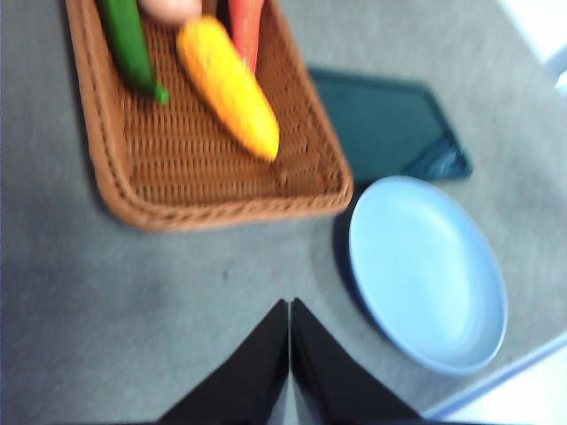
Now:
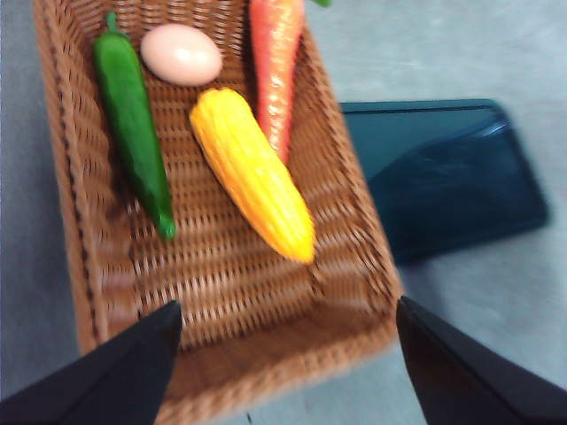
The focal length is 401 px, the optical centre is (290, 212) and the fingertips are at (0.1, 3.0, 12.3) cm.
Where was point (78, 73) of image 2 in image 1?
out of view
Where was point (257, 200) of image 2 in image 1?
[233, 100]
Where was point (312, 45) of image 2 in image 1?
[274, 1]
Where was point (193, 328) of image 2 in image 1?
[179, 194]
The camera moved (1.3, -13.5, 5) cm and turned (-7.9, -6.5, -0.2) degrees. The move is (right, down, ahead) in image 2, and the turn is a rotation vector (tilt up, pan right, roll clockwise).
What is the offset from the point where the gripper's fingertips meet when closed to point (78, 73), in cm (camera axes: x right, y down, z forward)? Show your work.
Same point in image 1: out of view, so can't triangulate
Depth ≈ 25.9 cm
Right of the camera = (x - centre x) * depth / focal length = (78 - 290) * 25.9 / 401 = -13.7 cm
Down from the camera = (y - centre y) * depth / focal length = (73 - 212) * 25.9 / 401 = -9.0 cm
Offset = (right, down, depth) - fingertips = (-13.7, -9.0, 25.9) - (0.1, 3.0, 12.3) = (-13.8, -12.0, 13.6) cm
Would the fingertips close on that exact spot? no
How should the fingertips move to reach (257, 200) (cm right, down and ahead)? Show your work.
Same point in image 1: (233, 100)
Lens distortion: small
Corrected for the turn = (233, 100) rotated by (7.9, 6.5, 0.2) degrees = (278, 39)
Shift in y = 39 - 200 = -161 px
Pixels from centre = 39 - 212 = -173 px
Depth = (focal length * move down - pixels from centre * move ahead) / shift = (401 * (-13.5) - (-173) * 5) / (-161) = (-5413.5 - (-865)) / (-161) = -4548.5 / (-161) = 28.3 cm
Right of the camera = (x - centre x) * depth / focal length = (257 - 290) * 28.3 / 401 = -2.3 cm
Down from the camera = (y - centre y) * depth / focal length = (200 - 212) * 28.3 / 401 = -0.8 cm
Offset = (right, down, depth) - fingertips = (-2.3, -0.8, 28.3) - (0.1, 3.0, 12.3) = (-2.4, -3.8, 16.0) cm
Would the fingertips close on that exact spot? no
